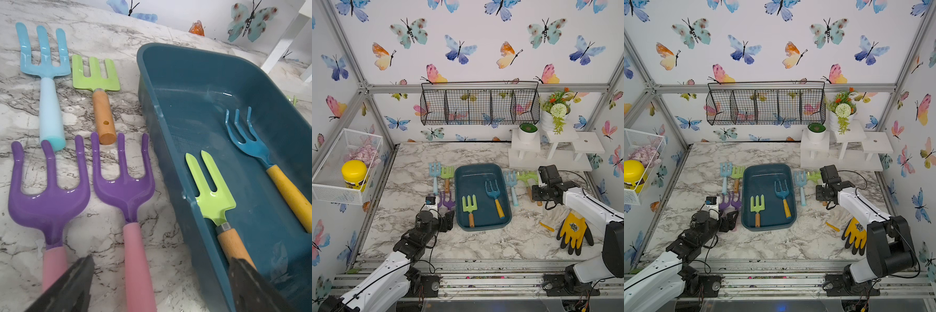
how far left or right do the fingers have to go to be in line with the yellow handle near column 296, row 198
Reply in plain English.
Measured sideways from the fingers, the position of the yellow handle near column 296, row 198 is 189mm to the right.

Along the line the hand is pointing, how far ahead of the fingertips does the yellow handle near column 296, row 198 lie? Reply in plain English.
To be level with the yellow handle near column 296, row 198, the gripper must still advance 140mm.

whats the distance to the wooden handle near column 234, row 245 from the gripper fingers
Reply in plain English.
From the end effector fingertips to the wooden handle near column 234, row 245 it is 125mm.

